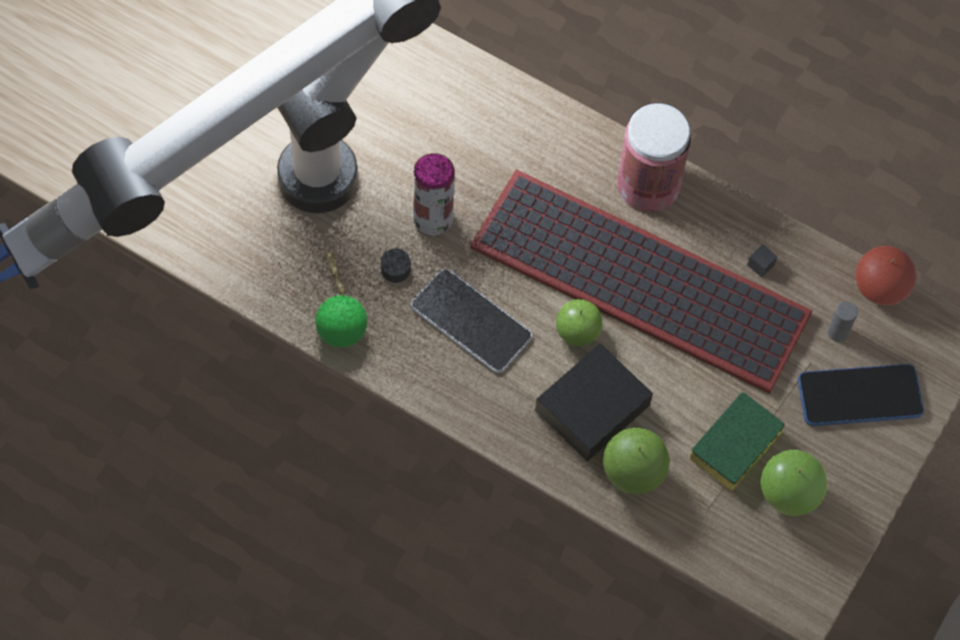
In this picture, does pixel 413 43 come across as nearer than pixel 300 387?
Yes

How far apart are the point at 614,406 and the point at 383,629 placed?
1.011 meters

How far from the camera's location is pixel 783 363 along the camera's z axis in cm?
271.9

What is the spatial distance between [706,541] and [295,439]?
3.929ft

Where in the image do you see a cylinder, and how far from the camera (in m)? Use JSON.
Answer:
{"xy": [842, 321], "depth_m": 2.696}

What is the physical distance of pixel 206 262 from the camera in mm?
2774

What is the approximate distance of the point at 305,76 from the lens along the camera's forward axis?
251.4 cm

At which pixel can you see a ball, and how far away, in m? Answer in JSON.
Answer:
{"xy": [341, 321], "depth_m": 2.673}

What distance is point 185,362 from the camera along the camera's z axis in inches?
146.48

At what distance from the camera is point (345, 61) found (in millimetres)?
2571

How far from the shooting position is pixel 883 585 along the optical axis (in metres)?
3.581

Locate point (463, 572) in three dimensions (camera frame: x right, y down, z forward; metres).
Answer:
(-0.028, 0.424, 3.570)

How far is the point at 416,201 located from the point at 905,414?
2.229ft

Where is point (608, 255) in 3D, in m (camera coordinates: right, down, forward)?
(0.168, -0.084, 2.775)

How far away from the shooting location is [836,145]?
3.945 metres

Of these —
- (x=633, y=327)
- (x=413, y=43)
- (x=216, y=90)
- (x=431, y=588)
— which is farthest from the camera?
(x=431, y=588)

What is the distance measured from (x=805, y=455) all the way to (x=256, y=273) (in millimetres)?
744

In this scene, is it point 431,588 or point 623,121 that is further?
point 623,121

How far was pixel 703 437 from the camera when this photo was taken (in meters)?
2.657
